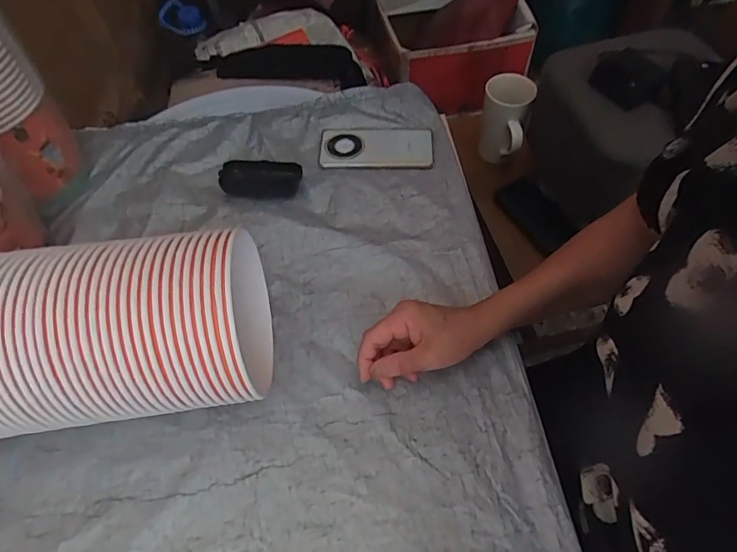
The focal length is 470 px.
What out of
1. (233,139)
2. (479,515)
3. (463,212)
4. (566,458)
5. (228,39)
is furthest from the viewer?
(228,39)

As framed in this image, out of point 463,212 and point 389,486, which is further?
point 463,212

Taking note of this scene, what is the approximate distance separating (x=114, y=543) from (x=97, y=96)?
3.961 ft

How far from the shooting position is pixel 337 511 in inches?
16.85

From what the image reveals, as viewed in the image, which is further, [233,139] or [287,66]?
[287,66]

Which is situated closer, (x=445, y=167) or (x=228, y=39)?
(x=445, y=167)

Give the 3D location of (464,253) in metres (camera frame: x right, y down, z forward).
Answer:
(0.119, -0.028, 0.582)

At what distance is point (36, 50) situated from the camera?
3.528ft

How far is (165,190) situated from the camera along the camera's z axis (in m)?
0.64

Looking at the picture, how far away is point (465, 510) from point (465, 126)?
71.1 centimetres

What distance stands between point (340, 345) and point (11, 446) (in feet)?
1.09

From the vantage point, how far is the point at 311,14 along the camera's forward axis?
3.834 ft

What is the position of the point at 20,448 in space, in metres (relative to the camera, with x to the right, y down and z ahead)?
(-0.337, 0.167, 0.456)

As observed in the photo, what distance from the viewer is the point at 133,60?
1.23 m

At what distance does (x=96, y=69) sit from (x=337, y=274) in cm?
101.4

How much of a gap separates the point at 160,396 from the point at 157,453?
79 mm

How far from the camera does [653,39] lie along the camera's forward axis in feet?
2.47

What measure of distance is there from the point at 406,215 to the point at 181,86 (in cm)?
61.0

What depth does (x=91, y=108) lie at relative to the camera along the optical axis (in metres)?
1.28

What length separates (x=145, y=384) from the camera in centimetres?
41.2

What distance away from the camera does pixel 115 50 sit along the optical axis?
1.16 m

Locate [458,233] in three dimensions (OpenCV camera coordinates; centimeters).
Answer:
(11.5, -5.4, 59.9)

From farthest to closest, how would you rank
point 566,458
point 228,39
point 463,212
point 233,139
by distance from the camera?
point 228,39
point 233,139
point 463,212
point 566,458
